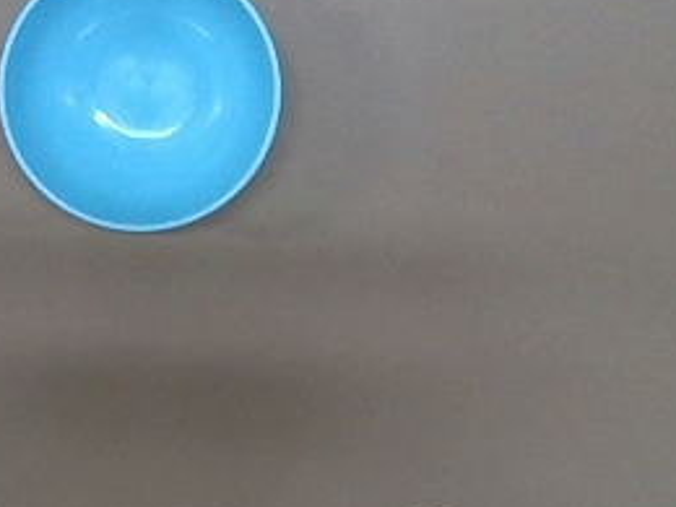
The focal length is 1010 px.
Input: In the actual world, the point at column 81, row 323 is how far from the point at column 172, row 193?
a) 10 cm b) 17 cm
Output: a
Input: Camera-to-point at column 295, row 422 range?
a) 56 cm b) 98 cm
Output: a
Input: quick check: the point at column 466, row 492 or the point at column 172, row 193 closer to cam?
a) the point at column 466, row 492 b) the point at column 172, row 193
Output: b
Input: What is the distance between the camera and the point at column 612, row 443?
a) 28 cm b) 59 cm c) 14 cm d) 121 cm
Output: b
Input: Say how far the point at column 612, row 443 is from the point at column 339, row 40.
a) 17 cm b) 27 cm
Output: b
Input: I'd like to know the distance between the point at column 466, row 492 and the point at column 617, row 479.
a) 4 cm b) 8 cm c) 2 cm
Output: b
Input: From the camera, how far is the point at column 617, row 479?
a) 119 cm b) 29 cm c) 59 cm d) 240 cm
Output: c
